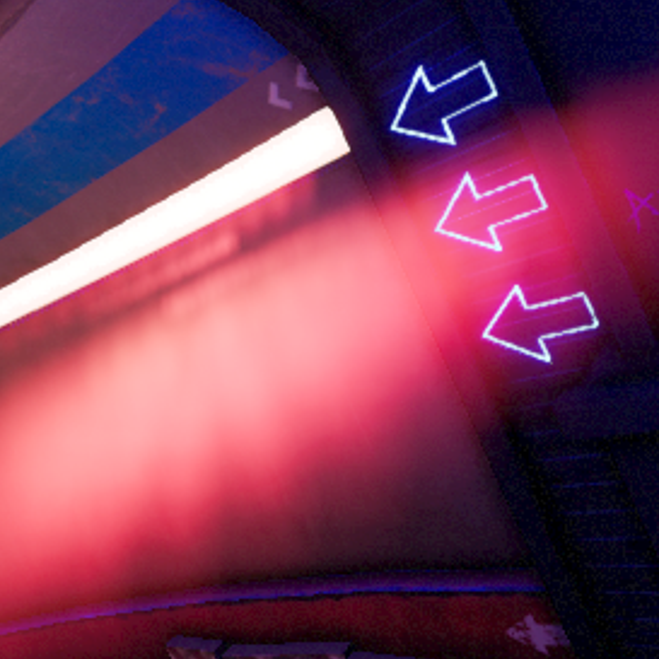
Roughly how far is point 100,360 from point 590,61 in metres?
10.3

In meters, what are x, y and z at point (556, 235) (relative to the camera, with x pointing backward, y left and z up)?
(-9.22, -2.47, 1.11)

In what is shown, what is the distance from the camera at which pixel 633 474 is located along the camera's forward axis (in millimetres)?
9391

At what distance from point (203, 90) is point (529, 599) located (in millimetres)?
8367

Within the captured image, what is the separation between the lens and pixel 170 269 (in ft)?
43.8

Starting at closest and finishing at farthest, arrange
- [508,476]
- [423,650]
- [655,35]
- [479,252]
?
1. [655,35]
2. [479,252]
3. [508,476]
4. [423,650]

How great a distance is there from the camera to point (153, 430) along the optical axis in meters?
14.9

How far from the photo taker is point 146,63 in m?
10.5

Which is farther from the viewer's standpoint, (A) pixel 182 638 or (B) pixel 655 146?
(A) pixel 182 638

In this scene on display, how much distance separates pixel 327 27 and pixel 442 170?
229 cm

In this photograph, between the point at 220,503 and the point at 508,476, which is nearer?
the point at 508,476

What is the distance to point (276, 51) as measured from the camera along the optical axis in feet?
33.3

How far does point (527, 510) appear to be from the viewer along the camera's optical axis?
10.5 metres

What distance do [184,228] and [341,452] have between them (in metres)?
4.70

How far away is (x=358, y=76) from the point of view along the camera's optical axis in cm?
978

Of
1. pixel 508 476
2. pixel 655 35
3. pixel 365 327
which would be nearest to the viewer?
pixel 655 35

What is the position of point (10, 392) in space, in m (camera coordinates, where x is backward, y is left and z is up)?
(-16.15, 7.03, -1.36)

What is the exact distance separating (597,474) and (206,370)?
6.61m

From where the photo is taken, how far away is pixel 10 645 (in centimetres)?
1731

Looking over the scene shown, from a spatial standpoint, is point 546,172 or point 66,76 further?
point 66,76

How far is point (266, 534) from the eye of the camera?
14.4 meters

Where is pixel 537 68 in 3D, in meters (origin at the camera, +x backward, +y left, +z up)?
(-8.43, -2.12, 2.78)

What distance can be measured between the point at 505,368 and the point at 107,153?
7.00m
